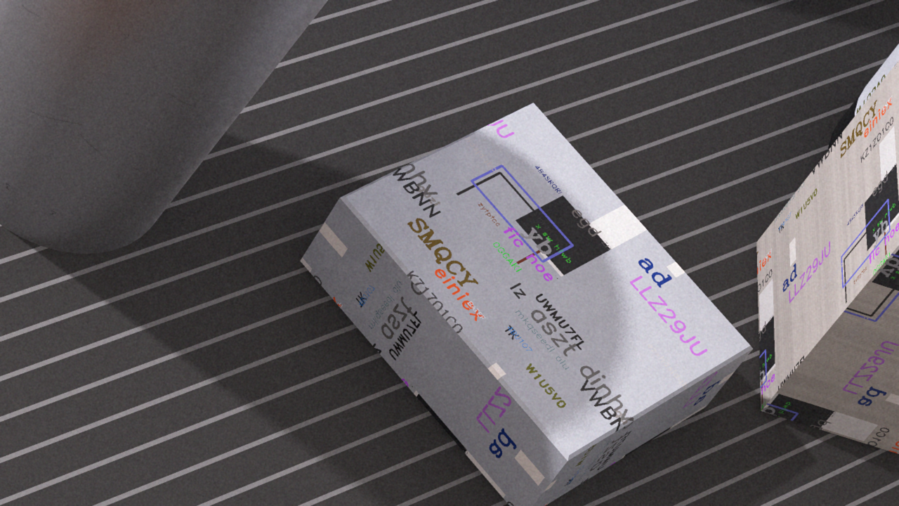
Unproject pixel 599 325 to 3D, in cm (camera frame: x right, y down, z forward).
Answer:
(3.5, 1.7, 80.6)

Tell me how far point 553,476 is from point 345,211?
0.260ft

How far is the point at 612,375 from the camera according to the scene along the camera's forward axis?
2.616 feet

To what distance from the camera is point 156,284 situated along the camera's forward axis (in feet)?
2.601

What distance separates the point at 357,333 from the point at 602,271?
0.061 meters

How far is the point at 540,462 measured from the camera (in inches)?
30.81

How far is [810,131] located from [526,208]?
0.431ft

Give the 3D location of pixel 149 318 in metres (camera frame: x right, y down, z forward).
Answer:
(-0.069, 0.015, 0.786)

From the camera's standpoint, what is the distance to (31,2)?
736 millimetres

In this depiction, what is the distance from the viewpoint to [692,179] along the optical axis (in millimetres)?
891

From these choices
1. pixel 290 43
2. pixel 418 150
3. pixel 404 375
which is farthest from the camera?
pixel 418 150

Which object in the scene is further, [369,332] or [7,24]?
[369,332]

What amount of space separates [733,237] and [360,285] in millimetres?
125

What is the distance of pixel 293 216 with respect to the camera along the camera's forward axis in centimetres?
82.4

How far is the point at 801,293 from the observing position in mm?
846

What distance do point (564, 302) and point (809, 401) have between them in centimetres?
7.7

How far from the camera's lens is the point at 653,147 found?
892 millimetres

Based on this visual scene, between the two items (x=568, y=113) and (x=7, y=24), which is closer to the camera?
(x=7, y=24)

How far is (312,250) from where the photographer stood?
0.810 m

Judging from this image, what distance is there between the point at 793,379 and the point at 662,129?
0.092 meters

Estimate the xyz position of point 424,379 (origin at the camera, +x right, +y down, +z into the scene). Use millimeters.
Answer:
(-6, 30, 800)

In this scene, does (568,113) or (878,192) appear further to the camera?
(568,113)

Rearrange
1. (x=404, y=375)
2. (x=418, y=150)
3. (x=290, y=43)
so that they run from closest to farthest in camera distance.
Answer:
(x=290, y=43) < (x=404, y=375) < (x=418, y=150)
